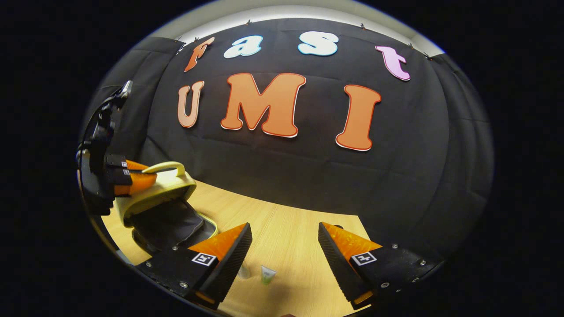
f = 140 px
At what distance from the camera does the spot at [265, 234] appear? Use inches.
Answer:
Depth: 17.6 in.
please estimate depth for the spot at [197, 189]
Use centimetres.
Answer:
I'd say 70.0 cm.
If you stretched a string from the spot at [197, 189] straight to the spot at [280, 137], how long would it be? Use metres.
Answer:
I get 0.586 m.
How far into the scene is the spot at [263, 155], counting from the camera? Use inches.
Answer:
Around 24.0 in.
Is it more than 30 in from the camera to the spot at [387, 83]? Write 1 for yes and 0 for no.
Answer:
0
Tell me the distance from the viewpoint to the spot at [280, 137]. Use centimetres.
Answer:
The camera is 56.5 cm from the spot at [280, 137].
